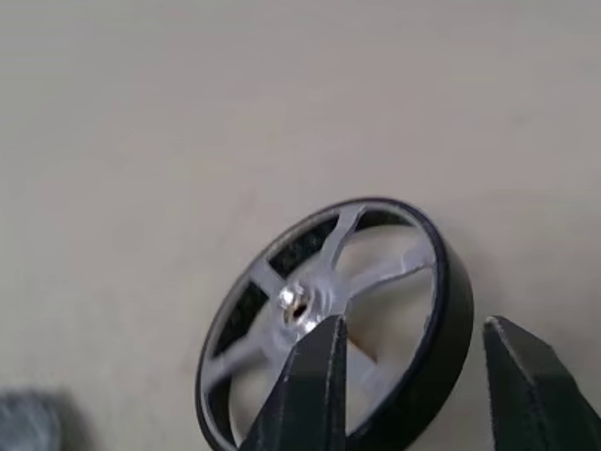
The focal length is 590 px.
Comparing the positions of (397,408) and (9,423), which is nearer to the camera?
(397,408)

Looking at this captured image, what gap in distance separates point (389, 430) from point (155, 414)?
76 millimetres

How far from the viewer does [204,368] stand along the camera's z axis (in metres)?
0.151

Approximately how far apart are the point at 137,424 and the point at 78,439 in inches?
0.78

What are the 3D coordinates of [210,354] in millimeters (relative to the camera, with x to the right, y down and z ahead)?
(-23, 33, 152)

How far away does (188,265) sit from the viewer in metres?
0.196

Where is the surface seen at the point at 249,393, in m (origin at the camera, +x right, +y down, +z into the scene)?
(-0.012, 0.041, 0.145)

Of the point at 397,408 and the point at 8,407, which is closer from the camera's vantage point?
the point at 397,408

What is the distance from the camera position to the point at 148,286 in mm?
197

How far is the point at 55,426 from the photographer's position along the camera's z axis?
164 mm

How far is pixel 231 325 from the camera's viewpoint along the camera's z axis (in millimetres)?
153

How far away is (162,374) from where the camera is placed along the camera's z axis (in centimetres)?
17.4

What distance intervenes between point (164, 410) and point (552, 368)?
0.391 feet

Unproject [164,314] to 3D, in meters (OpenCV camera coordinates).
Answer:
(-0.042, 0.028, 0.187)

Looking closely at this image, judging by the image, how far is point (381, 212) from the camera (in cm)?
14.8

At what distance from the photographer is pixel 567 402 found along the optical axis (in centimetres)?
7.2

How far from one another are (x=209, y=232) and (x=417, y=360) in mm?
102

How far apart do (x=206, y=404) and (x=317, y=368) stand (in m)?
0.075

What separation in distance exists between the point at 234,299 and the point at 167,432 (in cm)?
4.2

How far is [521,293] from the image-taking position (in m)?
0.138
